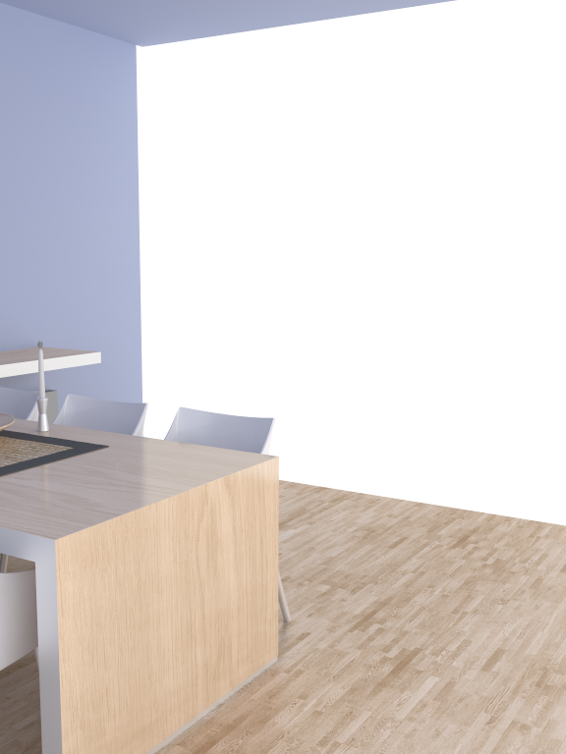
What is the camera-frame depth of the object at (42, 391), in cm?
326.4
